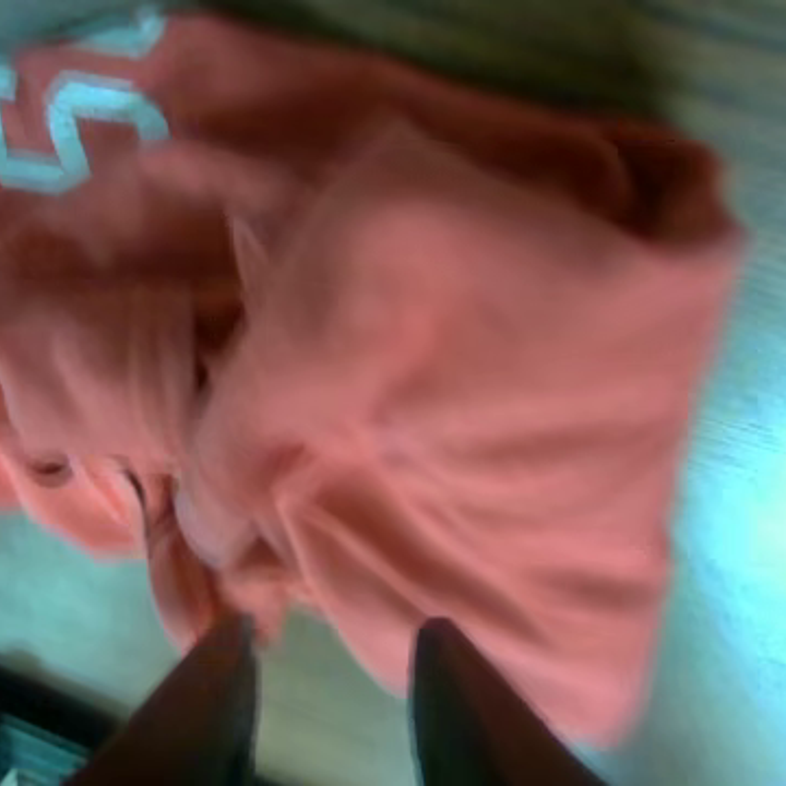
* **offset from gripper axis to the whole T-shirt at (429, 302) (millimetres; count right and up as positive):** [+17, +32]
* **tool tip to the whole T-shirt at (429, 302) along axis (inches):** 2.1
